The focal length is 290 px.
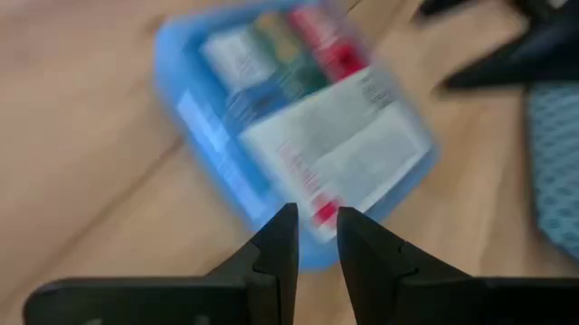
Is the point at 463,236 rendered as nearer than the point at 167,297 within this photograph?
No

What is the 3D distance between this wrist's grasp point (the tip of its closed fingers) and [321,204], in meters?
0.032

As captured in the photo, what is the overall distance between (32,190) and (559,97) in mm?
479

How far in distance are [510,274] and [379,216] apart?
0.174 metres

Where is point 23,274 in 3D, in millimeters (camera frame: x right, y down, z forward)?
(-115, 47, 124)

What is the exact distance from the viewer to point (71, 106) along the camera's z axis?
0.153 metres

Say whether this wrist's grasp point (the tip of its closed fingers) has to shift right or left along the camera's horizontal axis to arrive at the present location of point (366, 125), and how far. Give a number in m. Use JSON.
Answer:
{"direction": "right", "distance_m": 0.034}

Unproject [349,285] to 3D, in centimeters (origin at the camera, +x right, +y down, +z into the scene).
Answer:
(1.7, 3.6, 8.7)

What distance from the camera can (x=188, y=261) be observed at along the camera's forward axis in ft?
0.497

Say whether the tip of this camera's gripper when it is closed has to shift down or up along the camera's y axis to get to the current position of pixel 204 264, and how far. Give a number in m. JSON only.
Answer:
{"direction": "down", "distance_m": 0.033}

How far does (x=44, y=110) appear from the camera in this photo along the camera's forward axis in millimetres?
148

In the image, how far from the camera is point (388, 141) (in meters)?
0.175

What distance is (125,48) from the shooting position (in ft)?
0.575

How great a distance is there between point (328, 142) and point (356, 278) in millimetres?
86

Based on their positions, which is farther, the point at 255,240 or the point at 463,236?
the point at 463,236

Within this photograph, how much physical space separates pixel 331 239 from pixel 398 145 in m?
0.076

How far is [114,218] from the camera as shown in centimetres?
14.5

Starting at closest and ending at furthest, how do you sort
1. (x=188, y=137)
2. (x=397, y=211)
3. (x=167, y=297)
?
(x=167, y=297), (x=188, y=137), (x=397, y=211)

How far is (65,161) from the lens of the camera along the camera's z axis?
14.4cm

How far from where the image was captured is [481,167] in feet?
0.916

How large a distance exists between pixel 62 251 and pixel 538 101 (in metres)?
0.465

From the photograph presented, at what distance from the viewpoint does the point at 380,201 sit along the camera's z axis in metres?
0.162

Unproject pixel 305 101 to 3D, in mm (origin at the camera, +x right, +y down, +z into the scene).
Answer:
(7, -35, 159)

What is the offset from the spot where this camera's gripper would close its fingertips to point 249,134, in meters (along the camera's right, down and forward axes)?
(-0.030, -0.034, 0.029)

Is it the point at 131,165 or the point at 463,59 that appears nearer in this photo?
the point at 131,165

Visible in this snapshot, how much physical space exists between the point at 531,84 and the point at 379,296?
135 mm

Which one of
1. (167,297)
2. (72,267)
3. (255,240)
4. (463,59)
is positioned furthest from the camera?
(463,59)
